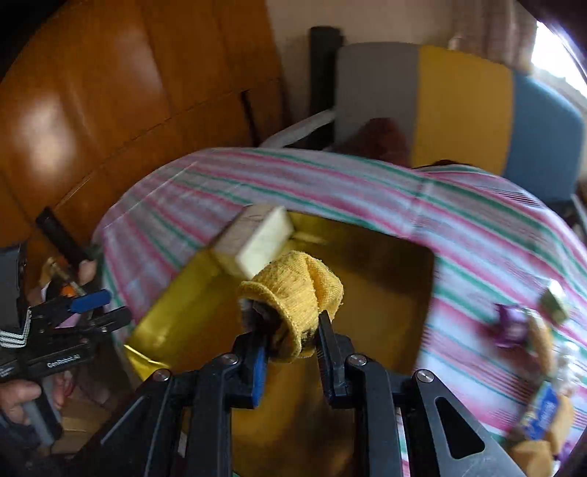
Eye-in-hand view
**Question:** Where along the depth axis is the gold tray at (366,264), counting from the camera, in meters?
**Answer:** 0.284 m.

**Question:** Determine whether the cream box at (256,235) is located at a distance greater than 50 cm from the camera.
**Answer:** No.

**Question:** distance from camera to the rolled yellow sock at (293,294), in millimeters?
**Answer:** 103 mm.

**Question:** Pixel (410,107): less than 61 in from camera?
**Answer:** Yes.

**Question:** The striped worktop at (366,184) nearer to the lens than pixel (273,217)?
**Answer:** No.

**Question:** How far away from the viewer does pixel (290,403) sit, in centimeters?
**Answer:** 19.0 cm.

